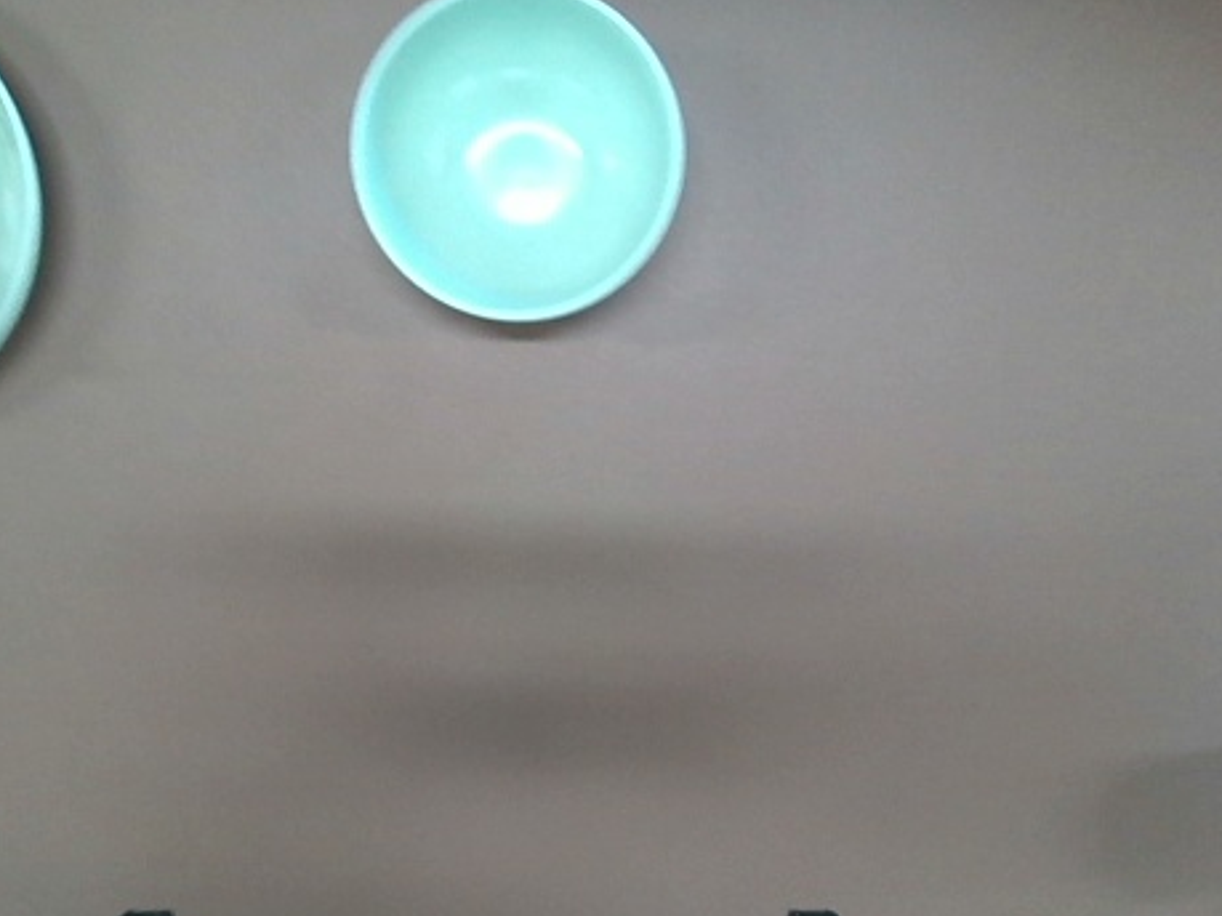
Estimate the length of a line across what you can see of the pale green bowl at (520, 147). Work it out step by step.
Physical size ≈ 13.5 cm
Opposite edges: (352, 149), (682, 149)
Size in pixels = 682 − 352 = 330 px
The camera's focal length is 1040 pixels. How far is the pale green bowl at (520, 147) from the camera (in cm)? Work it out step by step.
Depth = focal length × physical size / size in pixels = 1040 × 13.5 / 330 = 42.5 cm
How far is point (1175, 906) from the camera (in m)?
0.539
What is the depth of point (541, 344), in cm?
48.9
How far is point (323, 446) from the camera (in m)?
0.496
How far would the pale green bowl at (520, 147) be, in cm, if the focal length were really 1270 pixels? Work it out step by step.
Depth = focal length × physical size / size in pixels = 1270 × 13.5 / 330 = 52.0 cm
